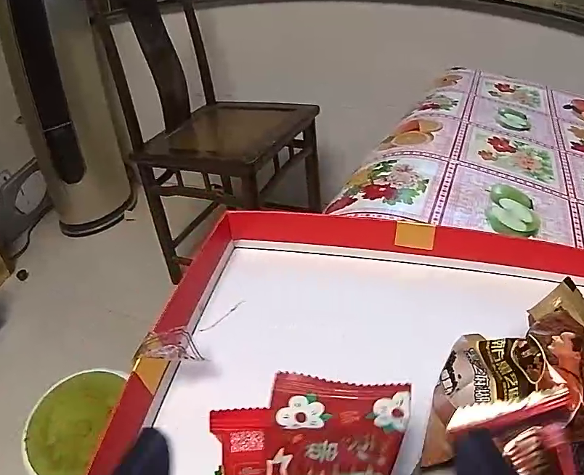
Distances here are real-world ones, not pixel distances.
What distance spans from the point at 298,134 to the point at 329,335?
109.4 cm

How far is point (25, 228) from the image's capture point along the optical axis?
5.897 feet

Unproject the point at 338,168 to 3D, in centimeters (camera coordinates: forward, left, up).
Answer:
(163.9, -17.0, 25.6)

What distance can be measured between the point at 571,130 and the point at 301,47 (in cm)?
112.0

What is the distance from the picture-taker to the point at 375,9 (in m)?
1.275

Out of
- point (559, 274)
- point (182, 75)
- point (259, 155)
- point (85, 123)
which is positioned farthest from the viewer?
point (85, 123)

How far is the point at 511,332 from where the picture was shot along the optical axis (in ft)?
0.755

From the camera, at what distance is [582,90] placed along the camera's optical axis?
3.631ft

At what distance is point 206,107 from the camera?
146.3 centimetres

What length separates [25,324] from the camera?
1.389 m

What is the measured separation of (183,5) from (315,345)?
137.2 centimetres

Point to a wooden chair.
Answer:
[231, 131]

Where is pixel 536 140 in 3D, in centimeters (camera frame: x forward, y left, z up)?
(47.1, -28.7, 12.7)

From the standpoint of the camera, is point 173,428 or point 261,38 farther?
point 261,38

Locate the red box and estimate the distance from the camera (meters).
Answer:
(412, 232), 0.275 meters

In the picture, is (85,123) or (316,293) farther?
(85,123)

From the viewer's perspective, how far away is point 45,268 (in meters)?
1.648

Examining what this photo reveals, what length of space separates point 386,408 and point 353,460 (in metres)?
0.026

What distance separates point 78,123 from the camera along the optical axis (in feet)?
5.210

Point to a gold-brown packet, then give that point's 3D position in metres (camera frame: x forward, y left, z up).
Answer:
(543,385), at (0.141, -0.094, -0.052)

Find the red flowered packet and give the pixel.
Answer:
[333,457]
